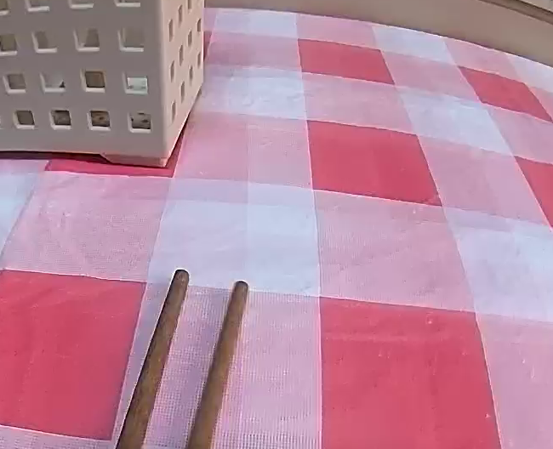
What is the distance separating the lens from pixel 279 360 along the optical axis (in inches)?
5.89

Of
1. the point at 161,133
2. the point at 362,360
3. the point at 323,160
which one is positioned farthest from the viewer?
the point at 323,160

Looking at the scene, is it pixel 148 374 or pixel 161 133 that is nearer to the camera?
pixel 148 374

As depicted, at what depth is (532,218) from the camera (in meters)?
0.222

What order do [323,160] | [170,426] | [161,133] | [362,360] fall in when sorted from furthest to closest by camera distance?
[323,160], [161,133], [362,360], [170,426]

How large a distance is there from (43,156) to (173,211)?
0.071m

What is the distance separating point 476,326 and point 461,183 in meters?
0.084

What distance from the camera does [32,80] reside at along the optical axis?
0.613ft

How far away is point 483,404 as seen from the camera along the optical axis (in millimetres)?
146

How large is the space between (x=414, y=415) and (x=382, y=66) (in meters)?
0.239

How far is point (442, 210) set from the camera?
215mm

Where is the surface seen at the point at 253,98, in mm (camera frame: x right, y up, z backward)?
(-10, 66, -269)

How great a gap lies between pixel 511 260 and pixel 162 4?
0.524ft

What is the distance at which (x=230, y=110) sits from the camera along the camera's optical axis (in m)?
0.257

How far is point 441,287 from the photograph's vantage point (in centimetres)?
18.0

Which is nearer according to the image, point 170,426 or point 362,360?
point 170,426

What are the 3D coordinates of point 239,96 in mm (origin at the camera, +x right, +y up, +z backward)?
(-17, 67, -268)

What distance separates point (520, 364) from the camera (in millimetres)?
159

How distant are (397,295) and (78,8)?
148 mm

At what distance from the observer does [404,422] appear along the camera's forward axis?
0.139 metres

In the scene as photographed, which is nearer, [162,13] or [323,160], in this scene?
[162,13]

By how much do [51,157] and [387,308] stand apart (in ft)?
0.500

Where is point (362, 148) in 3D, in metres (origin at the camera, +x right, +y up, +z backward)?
(0.040, 0.036, -0.242)
